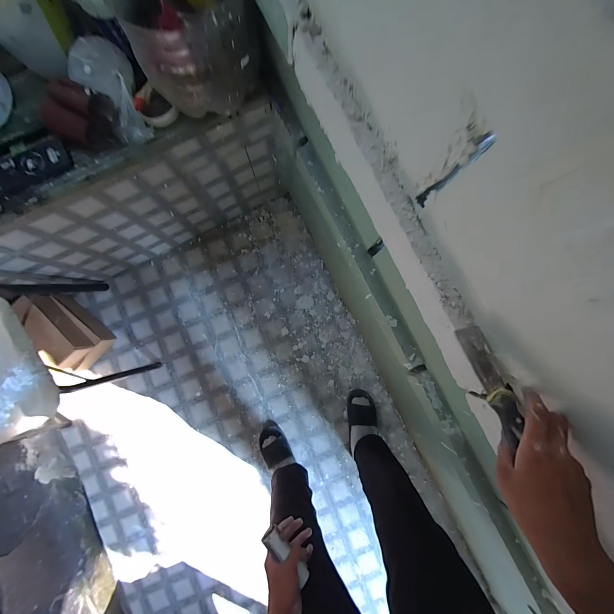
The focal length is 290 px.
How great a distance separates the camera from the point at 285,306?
122.1cm

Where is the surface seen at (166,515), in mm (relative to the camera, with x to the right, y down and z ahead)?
(-551, 819, 1154)

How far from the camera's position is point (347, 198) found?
0.672 meters

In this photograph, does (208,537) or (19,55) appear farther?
(208,537)

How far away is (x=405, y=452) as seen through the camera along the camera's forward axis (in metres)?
1.209

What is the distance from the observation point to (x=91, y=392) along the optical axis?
1.198m

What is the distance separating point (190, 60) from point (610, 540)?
3.133 ft

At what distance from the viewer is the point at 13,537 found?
0.851 metres

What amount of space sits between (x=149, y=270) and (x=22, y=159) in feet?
1.900

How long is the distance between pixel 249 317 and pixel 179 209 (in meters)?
0.478

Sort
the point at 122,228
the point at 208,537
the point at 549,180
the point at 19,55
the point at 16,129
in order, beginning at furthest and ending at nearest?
1. the point at 208,537
2. the point at 122,228
3. the point at 16,129
4. the point at 19,55
5. the point at 549,180

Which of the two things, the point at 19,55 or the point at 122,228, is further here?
the point at 122,228

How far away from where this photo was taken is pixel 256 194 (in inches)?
45.19

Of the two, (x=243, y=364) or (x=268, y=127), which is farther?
(x=243, y=364)

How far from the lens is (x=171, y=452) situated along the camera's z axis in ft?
4.266

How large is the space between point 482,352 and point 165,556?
139.7 centimetres

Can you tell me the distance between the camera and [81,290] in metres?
1.135

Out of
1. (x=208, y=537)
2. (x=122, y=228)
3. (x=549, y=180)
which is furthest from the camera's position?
(x=208, y=537)

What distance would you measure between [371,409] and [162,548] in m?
0.967

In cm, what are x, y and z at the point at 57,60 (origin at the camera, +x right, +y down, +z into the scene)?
(-52.4, -51.7, 61.7)

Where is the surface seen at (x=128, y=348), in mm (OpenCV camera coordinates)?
(-725, 169, 1195)

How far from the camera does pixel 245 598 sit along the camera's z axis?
113.7cm

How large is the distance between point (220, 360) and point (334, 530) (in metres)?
0.810
